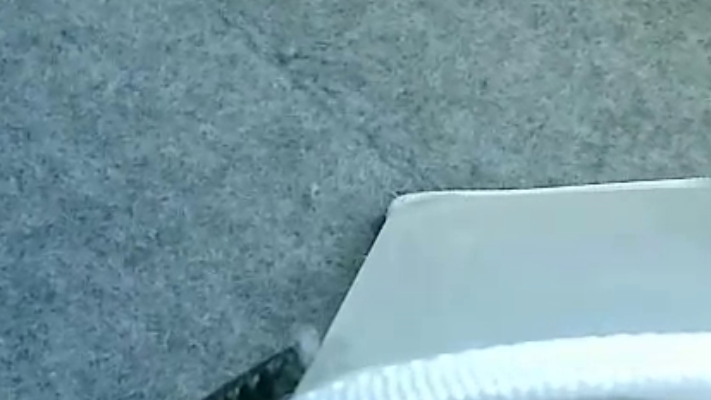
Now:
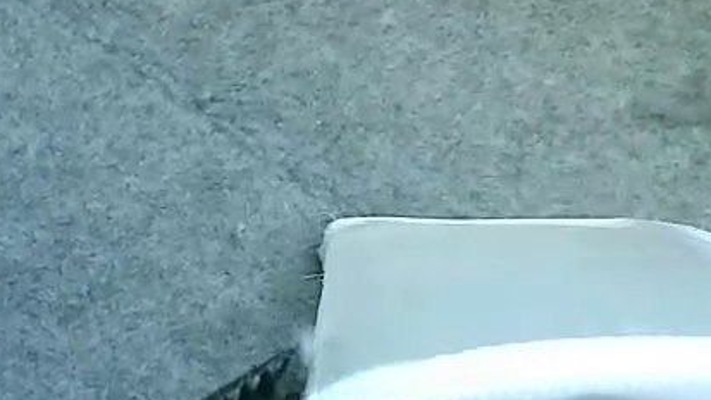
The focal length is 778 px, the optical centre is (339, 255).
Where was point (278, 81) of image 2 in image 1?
[364, 44]
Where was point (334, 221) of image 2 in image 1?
[403, 195]
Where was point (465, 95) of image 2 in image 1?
[553, 78]
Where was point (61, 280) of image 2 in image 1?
[131, 221]
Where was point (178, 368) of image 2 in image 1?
[240, 322]
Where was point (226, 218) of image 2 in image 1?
[300, 177]
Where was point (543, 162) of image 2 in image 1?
[625, 156]
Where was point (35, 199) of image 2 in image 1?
[111, 136]
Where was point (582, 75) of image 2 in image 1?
[676, 70]
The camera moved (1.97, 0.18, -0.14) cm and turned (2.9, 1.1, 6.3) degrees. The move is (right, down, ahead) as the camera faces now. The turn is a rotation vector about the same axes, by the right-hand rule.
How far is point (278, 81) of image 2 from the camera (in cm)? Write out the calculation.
Same point in image 1: (364, 44)
Lens distortion: small
Without the rotation = (364, 44) rotated by (-2.9, -1.1, -6.3) degrees = (328, 85)
Parallax in x = 328 − 278 = 50 px
Pixels from centre = 328 − 339 = -11 px
Depth = (focal length × move right − pixels from centre × move ahead) / parallax = (778 × 1.97 − (-11) × (-0.14)) / 50 = (1532.66 − 1.54) / 50 = 1531.12 / 50 = 30.6 cm
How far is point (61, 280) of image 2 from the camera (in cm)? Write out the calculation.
Same point in image 1: (131, 221)
Lens distortion: small
Without the rotation = (131, 221) rotated by (-2.9, -1.1, -6.3) degrees = (115, 284)
Parallax in x = 115 − 61 = 54 px
Pixels from centre = 115 − 339 = -224 px
Depth = (focal length × move right − pixels from centre × move ahead) / parallax = (778 × 1.97 − (-224) × (-0.14)) / 54 = (1532.66 − 31.36) / 54 = 1501.3 / 54 = 27.8 cm
